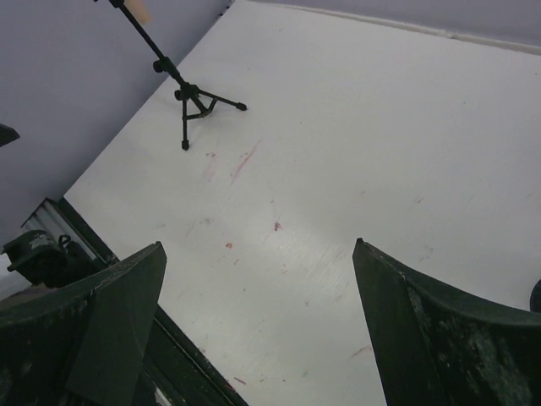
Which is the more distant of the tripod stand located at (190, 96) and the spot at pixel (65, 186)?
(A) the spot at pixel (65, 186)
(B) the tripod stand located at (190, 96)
A

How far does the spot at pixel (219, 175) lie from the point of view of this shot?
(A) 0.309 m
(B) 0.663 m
B

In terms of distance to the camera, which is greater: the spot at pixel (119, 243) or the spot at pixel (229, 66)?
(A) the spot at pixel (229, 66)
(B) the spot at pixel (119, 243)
A

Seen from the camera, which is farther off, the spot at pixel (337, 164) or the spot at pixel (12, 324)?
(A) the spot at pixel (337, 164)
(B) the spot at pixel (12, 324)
A

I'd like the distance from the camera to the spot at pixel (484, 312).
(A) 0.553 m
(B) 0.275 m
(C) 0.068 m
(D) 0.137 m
C

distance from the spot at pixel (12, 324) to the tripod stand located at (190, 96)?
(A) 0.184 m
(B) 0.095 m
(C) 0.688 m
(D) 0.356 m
C

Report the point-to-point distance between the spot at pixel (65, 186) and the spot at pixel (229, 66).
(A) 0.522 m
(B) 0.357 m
A

